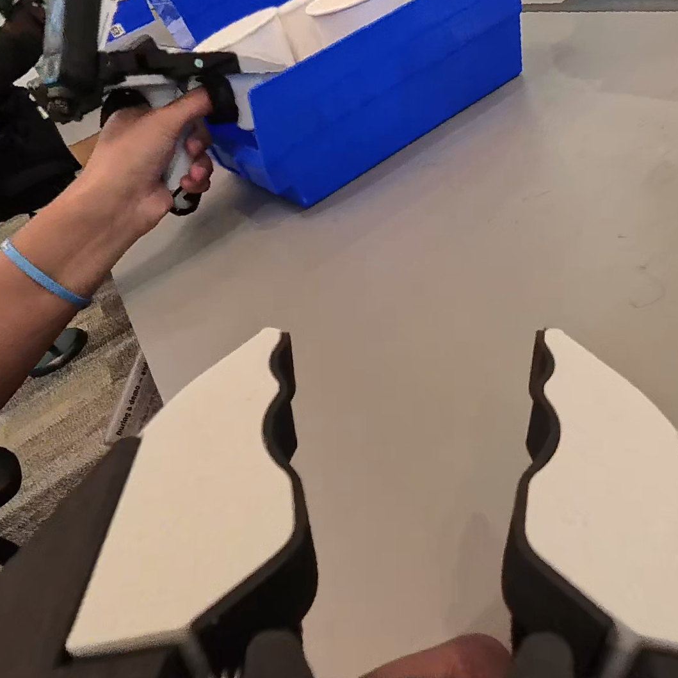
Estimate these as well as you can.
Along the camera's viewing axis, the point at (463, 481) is 0.207 metres out.
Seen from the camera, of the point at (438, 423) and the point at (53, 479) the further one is the point at (53, 479).
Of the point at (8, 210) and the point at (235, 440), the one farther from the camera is the point at (8, 210).
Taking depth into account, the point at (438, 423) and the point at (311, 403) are 0.075 metres apart.
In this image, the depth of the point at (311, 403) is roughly 0.280 metres.
